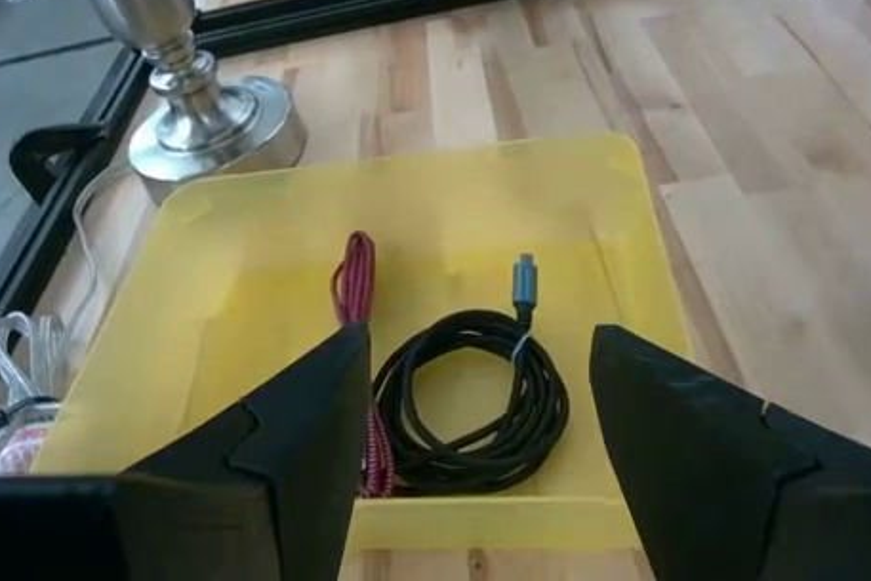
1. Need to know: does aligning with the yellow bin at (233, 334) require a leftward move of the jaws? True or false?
True
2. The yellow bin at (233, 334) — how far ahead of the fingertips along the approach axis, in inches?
9 inches
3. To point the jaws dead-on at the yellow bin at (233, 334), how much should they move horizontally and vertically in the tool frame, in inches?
5 inches to the left; 5 inches down
